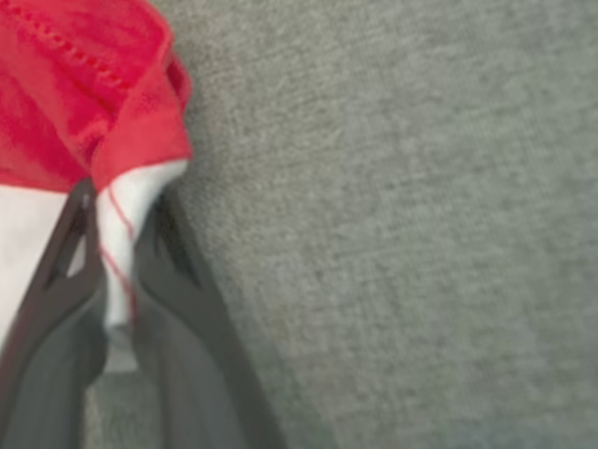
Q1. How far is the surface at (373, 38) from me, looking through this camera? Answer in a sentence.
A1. Measured from the camera, the surface at (373, 38) is 98 millimetres away.

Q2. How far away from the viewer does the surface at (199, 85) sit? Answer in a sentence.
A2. The range from the camera to the surface at (199, 85) is 100 millimetres.

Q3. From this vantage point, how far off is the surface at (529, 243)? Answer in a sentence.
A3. The distance from the camera to the surface at (529, 243) comes out to 94 millimetres.

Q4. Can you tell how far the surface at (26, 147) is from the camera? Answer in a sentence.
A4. The surface at (26, 147) has a depth from the camera of 93 millimetres.

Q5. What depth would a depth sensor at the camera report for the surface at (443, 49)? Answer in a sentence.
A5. Relative to the camera, the surface at (443, 49) sits at a depth of 97 millimetres.

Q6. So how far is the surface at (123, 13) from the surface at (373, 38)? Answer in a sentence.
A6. The direct distance between the surface at (123, 13) and the surface at (373, 38) works out to 37 millimetres.

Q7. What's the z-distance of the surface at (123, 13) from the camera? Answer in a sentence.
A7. The distance from the camera to the surface at (123, 13) is 92 millimetres.

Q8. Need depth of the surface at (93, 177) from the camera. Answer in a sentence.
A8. The surface at (93, 177) is at a depth of 91 millimetres.

